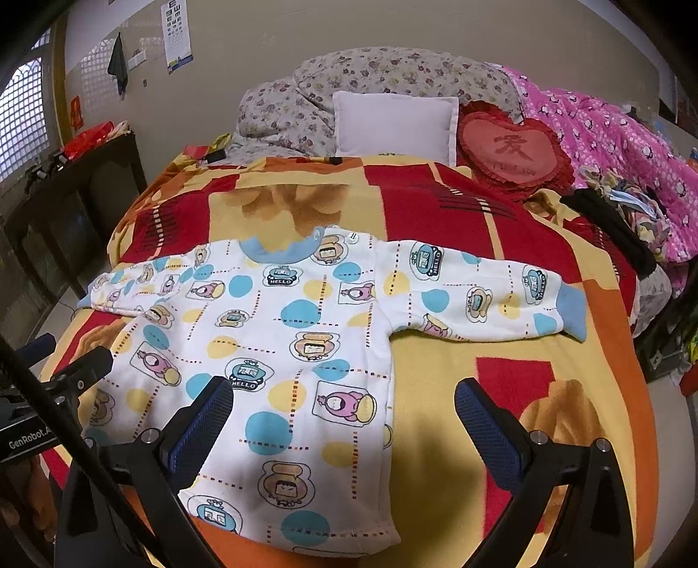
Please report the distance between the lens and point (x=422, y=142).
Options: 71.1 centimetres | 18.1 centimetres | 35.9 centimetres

71.1 centimetres

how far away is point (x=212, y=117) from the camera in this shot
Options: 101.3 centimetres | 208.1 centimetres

101.3 centimetres

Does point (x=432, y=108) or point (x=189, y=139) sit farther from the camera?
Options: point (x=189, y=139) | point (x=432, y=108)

point (x=189, y=139)

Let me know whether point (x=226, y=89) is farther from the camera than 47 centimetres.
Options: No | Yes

Yes

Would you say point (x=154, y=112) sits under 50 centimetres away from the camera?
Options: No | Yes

No

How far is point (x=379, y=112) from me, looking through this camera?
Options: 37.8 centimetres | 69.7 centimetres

69.7 centimetres

